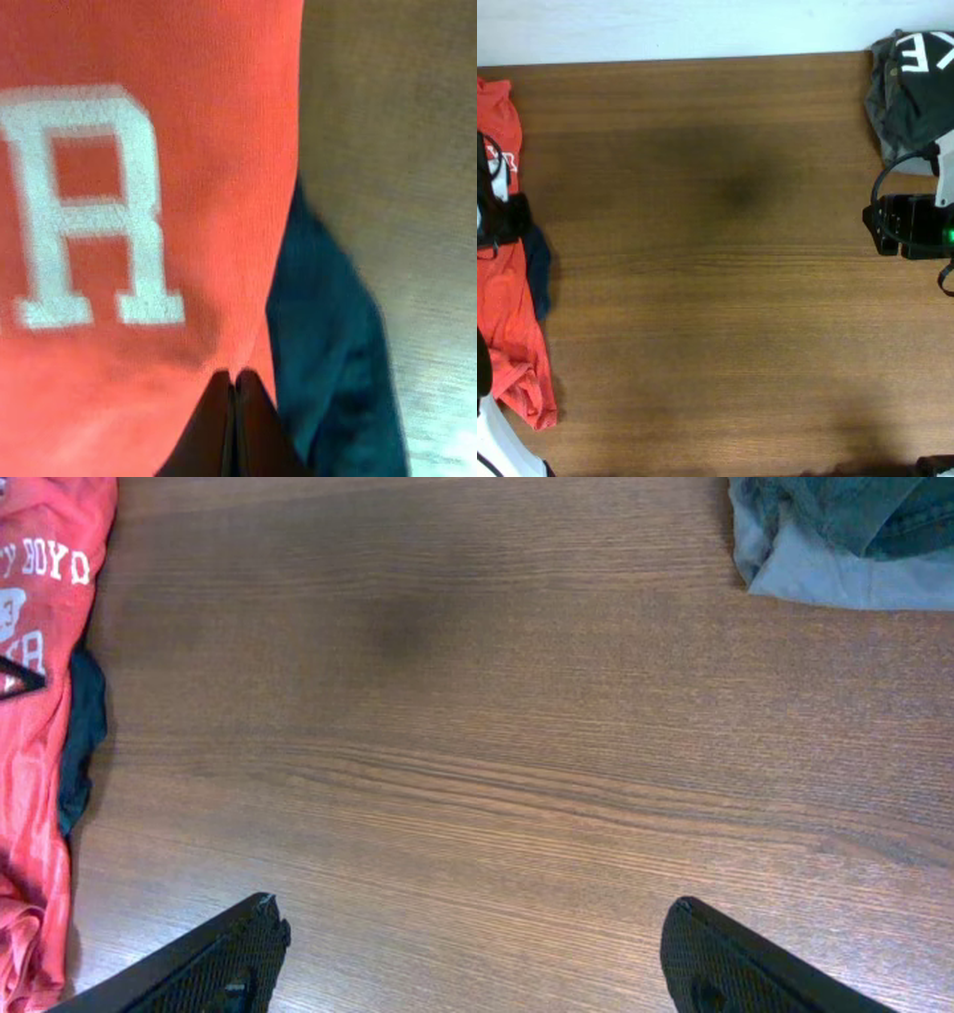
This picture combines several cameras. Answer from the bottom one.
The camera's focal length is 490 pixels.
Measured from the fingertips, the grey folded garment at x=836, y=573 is 0.319 meters away.
